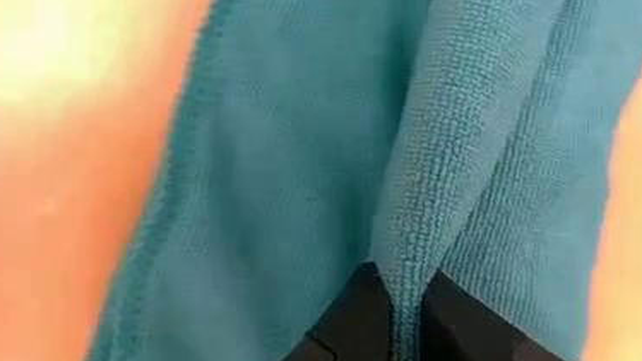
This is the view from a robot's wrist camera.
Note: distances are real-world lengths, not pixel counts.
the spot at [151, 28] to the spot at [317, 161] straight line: 49 millimeters.
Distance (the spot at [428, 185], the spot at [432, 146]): 7 millimeters.
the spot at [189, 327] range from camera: 122 millimeters.
